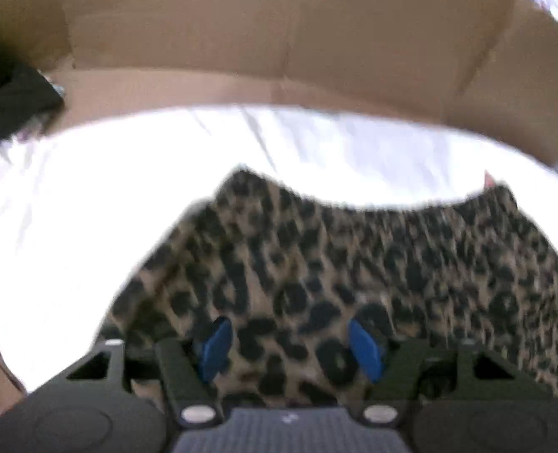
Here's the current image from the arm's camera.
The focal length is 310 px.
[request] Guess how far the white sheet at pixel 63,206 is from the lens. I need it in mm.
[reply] 202
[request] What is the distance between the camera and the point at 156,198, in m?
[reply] 0.214
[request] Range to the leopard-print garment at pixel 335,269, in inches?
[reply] 8.1
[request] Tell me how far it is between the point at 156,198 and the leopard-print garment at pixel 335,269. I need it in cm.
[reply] 13.7
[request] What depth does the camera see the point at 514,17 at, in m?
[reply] 0.190
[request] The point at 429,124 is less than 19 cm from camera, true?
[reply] no
